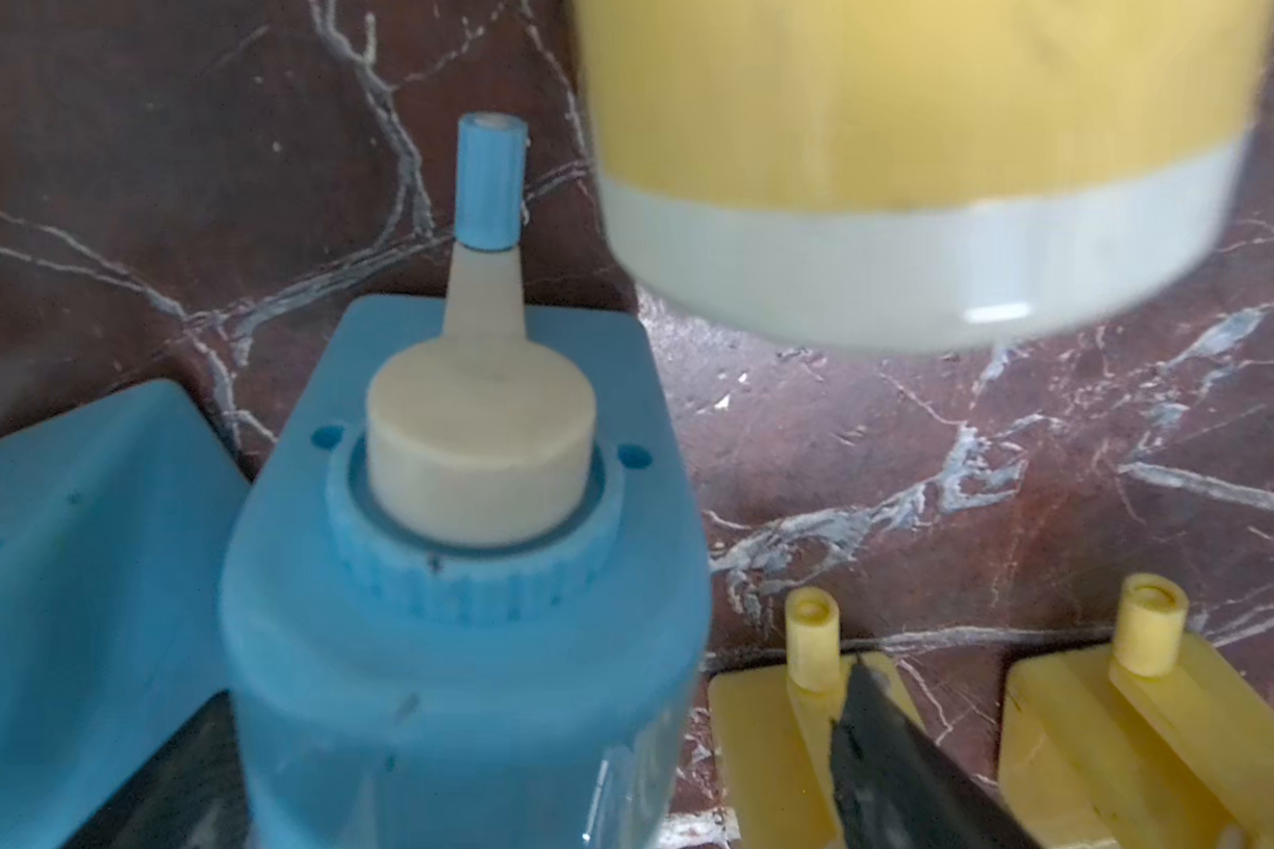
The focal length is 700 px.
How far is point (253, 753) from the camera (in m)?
0.072
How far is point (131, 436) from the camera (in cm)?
12.5
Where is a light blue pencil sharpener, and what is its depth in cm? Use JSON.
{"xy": [470, 567], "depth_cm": 6.9}
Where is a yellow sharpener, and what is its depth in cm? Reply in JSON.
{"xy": [1164, 783], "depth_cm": 14.5}
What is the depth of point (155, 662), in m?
0.113
